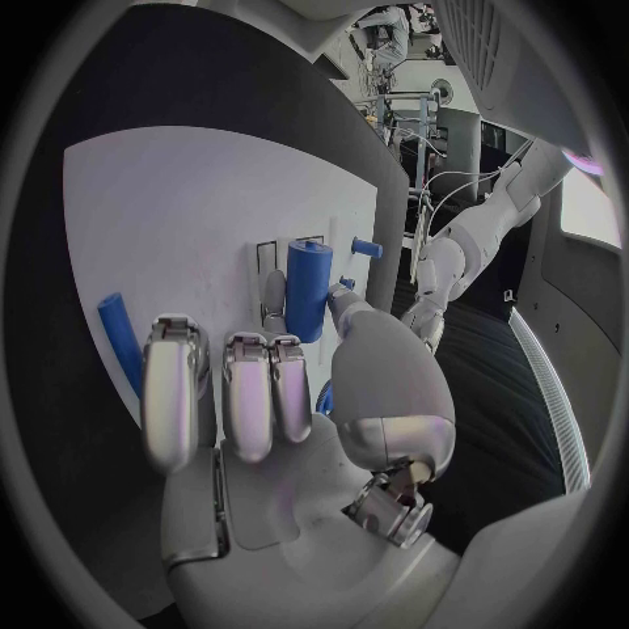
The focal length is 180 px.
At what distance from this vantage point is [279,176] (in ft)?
0.440

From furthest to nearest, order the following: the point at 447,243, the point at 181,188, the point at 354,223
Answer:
1. the point at 447,243
2. the point at 354,223
3. the point at 181,188

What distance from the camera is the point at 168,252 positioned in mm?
84

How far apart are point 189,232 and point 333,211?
163mm

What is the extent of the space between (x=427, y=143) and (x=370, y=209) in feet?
4.320

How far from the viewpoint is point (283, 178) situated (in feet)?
0.452

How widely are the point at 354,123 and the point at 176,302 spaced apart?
28.9 cm

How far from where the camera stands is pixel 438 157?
950 mm

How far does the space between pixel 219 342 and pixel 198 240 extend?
64 millimetres

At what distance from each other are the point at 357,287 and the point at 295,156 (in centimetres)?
20.9

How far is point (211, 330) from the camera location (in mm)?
120

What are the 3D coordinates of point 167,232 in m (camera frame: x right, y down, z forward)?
(-0.085, -0.039, 0.080)

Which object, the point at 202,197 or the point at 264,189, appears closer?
the point at 202,197

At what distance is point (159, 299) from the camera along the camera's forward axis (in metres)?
0.085

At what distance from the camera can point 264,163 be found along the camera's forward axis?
0.119 metres

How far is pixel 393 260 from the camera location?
0.533 metres

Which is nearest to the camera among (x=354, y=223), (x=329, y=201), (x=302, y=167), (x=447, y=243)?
(x=302, y=167)

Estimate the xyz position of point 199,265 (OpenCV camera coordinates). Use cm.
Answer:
(-7.4, -2.6, 10.3)

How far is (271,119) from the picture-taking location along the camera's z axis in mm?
112

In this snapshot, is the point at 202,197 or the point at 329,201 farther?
the point at 329,201

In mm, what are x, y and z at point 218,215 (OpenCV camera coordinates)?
(-63, -54, 104)

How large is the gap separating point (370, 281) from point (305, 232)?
248 mm

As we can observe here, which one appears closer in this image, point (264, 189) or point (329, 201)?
point (264, 189)
